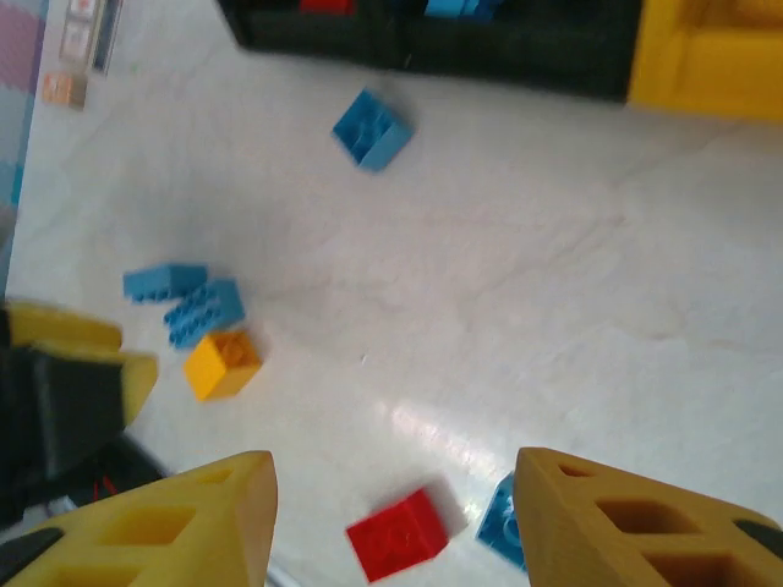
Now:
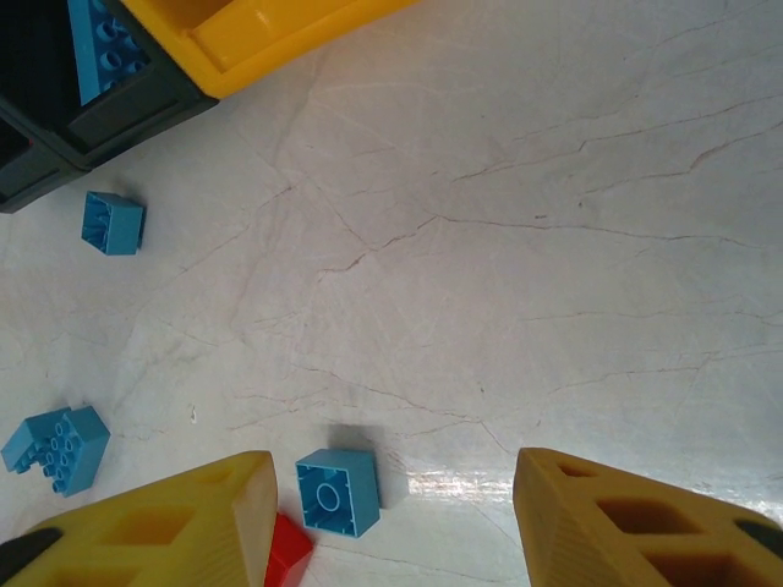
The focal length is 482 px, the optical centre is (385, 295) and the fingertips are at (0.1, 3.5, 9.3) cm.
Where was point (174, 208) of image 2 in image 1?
[449, 153]
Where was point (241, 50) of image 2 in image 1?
[720, 84]
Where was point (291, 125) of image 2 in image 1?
[664, 162]
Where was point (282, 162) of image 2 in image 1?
[626, 190]
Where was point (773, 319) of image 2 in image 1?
out of view
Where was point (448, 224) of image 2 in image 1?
out of view
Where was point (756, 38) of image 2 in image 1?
out of view
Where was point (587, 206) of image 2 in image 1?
out of view
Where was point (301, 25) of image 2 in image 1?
out of view
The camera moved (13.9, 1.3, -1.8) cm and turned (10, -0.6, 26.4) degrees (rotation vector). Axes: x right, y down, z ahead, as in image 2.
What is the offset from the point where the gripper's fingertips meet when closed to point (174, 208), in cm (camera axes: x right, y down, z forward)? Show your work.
Match in image 1: (449, 153)
Lens distortion: small
Corrected for the turn = (449, 153) rotated by (-10, 0.6, -26.4) degrees = (403, 224)
Parallax in x = 403 - 174 = 229 px
Pixels from centre = 403 - 385 = 18 px
Depth = (focal length * move right - pixels from centre * move ahead) / parallax = (482 * 13.9 - 18 * (-1.8)) / 229 = (6699.8 - (-32.4)) / 229 = 6732.2 / 229 = 29.4 cm
Right of the camera = (x - centre x) * depth / focal length = (174 - 385) * 29.4 / 482 = -12.9 cm
Down from the camera = (y - centre y) * depth / focal length = (208 - 295) * 29.4 / 482 = -5.3 cm
Offset = (right, down, depth) - fingertips = (-12.9, -5.3, 29.4) - (0.1, 3.5, 9.3) = (-13.0, -8.8, 20.1) cm
Between the fingers? no
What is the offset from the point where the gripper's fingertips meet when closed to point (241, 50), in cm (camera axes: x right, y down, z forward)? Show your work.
Match in image 1: (720, 84)
Lens distortion: small
Corrected for the turn = (720, 84) rotated by (-10, 0.6, -26.4) degrees = (599, 59)
Parallax in x = 599 - 241 = 358 px
Pixels from centre = 599 - 385 = 214 px
Depth = (focal length * move right - pixels from centre * move ahead) / parallax = (482 * 13.9 - 214 * (-1.8)) / 358 = (6699.8 - (-385.2)) / 358 = 7085 / 358 = 19.8 cm
Right of the camera = (x - centre x) * depth / focal length = (241 - 385) * 19.8 / 482 = -5.9 cm
Down from the camera = (y - centre y) * depth / focal length = (50 - 295) * 19.8 / 482 = -10.1 cm
Offset = (right, down, depth) - fingertips = (-5.9, -10.1, 19.8) - (0.1, 3.5, 9.3) = (-6.0, -13.6, 10.5) cm
Between the fingers? no
